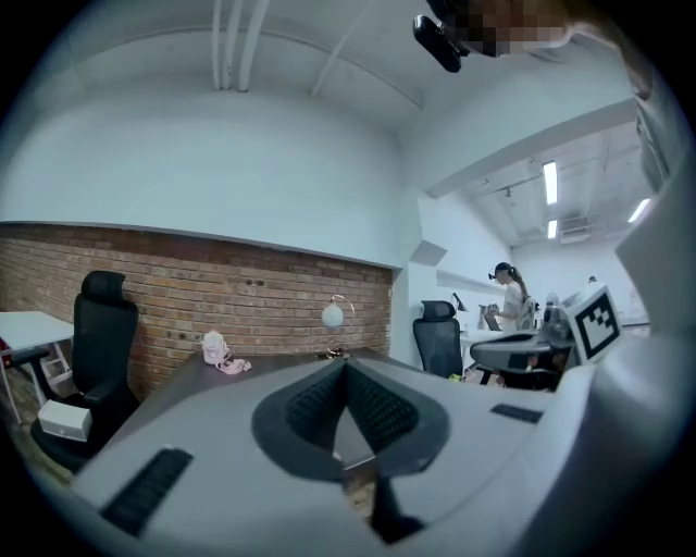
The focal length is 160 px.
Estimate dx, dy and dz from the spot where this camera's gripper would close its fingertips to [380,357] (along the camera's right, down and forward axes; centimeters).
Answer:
(20.8, 48.2, 92.5)

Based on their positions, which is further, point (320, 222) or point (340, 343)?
point (340, 343)

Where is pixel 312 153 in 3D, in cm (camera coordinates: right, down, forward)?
(-26.7, -94.2, 105.5)

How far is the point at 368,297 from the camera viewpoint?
1307mm

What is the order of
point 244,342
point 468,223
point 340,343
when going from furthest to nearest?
point 468,223
point 340,343
point 244,342

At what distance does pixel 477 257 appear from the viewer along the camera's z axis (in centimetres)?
226.8

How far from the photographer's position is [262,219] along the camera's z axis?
85.2 cm

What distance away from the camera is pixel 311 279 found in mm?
1100

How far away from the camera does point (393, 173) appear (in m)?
1.475

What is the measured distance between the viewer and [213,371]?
0.563m

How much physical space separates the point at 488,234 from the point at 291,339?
410.9cm

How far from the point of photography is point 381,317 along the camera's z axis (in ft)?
4.416

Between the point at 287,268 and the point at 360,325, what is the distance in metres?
0.688

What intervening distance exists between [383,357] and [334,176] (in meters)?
1.352

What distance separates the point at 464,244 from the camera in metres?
2.054

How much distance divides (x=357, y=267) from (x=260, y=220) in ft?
2.509

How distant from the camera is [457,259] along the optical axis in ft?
6.059

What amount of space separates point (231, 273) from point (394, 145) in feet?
6.966

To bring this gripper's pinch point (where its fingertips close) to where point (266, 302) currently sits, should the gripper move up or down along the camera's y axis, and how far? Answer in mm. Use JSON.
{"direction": "down", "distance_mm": 99}

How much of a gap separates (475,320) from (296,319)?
2.810 m

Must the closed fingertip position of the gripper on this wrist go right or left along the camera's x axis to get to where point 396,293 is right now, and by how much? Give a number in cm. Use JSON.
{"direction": "right", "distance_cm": 40.8}

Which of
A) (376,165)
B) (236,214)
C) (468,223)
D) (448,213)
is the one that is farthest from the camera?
(468,223)

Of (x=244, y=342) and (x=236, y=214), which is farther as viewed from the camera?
(x=244, y=342)

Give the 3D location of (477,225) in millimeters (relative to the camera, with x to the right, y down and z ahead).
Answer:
(2430, -984, 2529)

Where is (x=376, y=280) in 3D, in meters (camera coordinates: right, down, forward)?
(0.243, 0.016, 1.369)

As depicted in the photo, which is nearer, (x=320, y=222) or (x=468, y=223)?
(x=320, y=222)

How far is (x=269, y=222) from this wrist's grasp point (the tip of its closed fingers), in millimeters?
967
